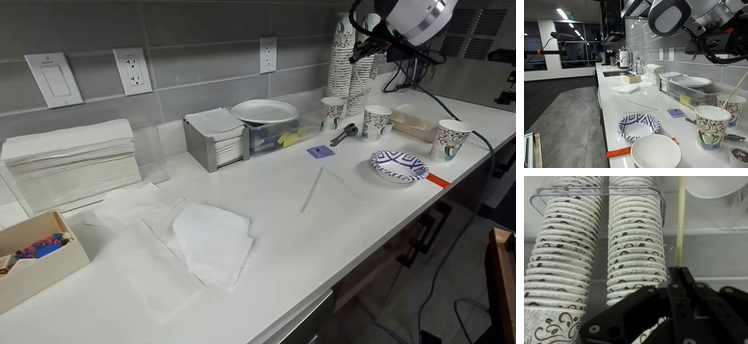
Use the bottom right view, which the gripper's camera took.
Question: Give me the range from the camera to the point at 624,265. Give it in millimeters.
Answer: 227 millimeters

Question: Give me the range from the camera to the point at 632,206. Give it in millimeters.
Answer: 253 millimeters

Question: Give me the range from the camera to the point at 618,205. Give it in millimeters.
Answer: 263 millimeters

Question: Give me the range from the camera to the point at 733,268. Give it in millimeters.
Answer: 330 millimeters

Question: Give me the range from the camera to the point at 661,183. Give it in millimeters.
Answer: 377 millimeters

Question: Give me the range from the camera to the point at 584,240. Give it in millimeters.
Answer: 264 millimeters

